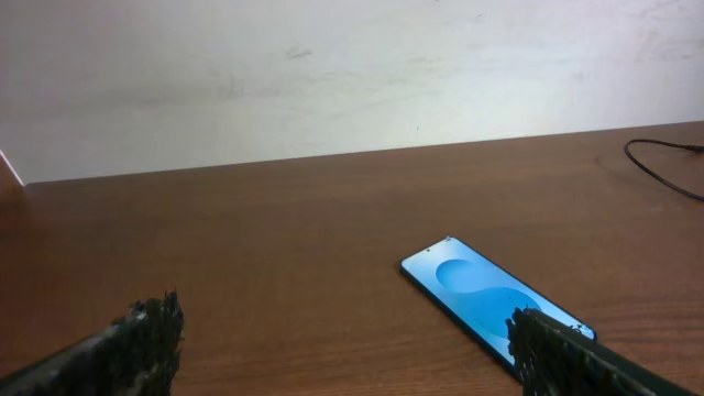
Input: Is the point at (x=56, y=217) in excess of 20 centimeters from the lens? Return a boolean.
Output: true
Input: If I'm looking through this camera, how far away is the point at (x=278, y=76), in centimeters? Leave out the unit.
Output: 55.9
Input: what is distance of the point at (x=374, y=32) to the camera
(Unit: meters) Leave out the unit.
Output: 0.533
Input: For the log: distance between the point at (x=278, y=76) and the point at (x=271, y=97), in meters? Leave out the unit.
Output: 0.036
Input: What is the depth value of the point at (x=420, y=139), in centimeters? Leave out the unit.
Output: 62.0
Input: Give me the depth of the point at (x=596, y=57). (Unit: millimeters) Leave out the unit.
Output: 562
